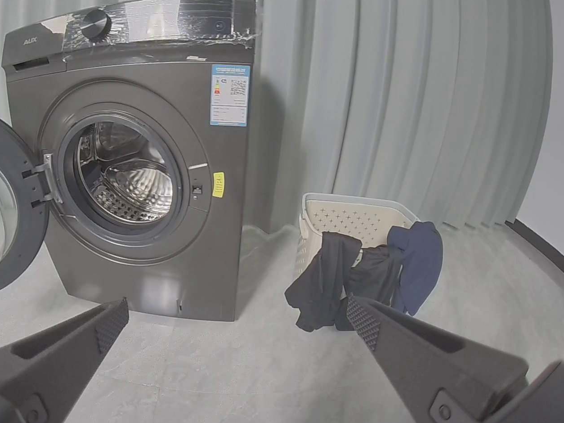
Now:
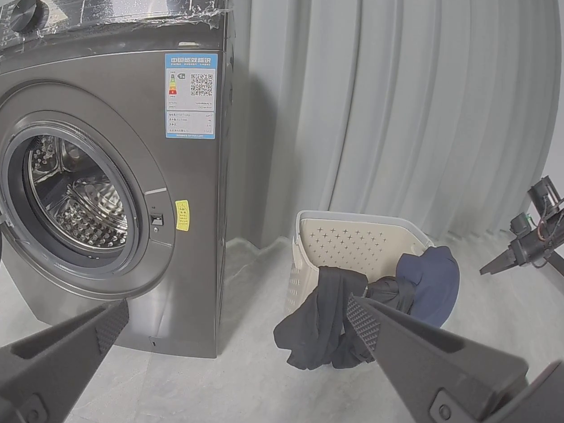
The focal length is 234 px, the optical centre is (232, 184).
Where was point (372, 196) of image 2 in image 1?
[369, 186]
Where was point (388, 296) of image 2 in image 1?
[379, 258]
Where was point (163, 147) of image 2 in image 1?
[207, 132]
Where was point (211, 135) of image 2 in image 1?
[243, 124]
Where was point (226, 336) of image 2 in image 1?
[241, 305]
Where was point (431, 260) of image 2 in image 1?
[417, 231]
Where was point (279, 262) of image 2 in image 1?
[287, 244]
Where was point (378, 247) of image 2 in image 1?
[373, 227]
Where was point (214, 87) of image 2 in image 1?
[247, 90]
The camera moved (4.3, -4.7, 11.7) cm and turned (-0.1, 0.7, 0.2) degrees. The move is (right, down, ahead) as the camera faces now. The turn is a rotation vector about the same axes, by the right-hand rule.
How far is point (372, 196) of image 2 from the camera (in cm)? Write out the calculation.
Match in image 1: (369, 186)
Lens distortion: too large to triangulate
Depth ≈ 92.0 cm
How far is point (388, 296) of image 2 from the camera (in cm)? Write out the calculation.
Match in image 1: (379, 258)
Lens distortion: too large to triangulate
Depth ≈ 40.5 cm
